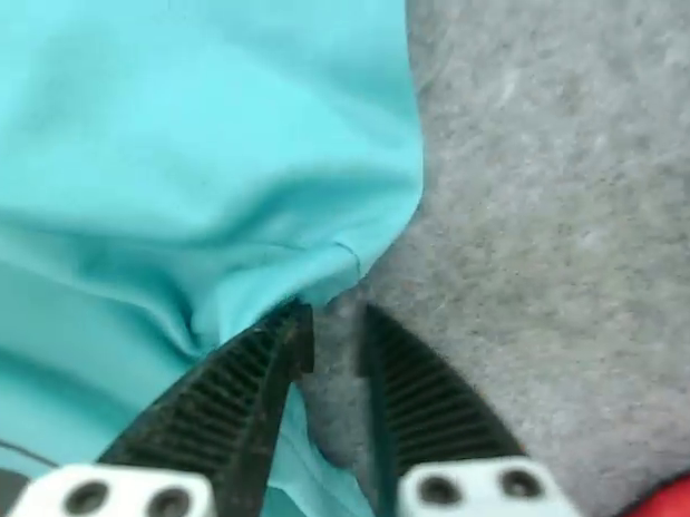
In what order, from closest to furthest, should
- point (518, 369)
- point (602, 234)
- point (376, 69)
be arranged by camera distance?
point (376, 69) < point (602, 234) < point (518, 369)

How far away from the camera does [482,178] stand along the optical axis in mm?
132

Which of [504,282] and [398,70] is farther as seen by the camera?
[504,282]

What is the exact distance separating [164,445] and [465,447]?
0.165 feet

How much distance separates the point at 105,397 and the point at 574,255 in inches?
5.67

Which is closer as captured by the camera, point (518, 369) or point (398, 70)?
point (398, 70)

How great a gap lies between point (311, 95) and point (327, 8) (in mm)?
19

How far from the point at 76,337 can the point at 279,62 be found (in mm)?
97

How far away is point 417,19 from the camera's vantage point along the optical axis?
0.116 m

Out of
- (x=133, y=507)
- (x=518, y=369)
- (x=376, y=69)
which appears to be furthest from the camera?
(x=518, y=369)

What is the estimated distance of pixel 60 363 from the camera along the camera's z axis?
15.2 cm

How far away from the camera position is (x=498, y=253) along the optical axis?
14.1cm

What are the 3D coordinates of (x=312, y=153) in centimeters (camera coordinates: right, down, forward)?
(-0.8, -2.5, 12.1)

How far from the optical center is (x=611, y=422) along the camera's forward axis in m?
0.167

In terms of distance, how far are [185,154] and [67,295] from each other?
0.183ft

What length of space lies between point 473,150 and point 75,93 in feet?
0.317

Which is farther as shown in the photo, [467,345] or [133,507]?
[467,345]

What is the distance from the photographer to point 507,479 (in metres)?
0.079

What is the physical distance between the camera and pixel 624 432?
169 millimetres

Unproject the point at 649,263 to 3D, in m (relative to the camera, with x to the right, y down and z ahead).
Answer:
(0.084, 0.001, 0.141)

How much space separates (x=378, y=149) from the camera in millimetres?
122

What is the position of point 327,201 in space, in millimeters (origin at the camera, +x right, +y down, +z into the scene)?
(-5, -15, 129)

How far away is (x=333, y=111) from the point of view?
0.119 meters
